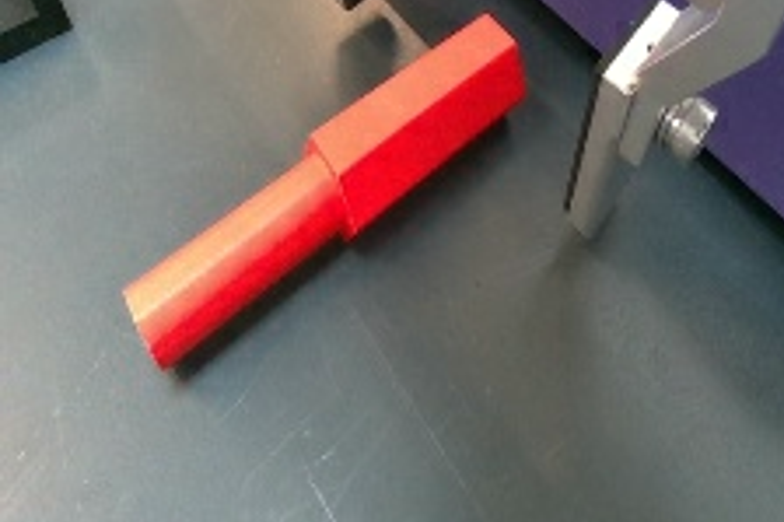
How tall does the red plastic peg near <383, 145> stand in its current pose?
2.0 cm

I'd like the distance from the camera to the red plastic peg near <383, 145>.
12.4 cm

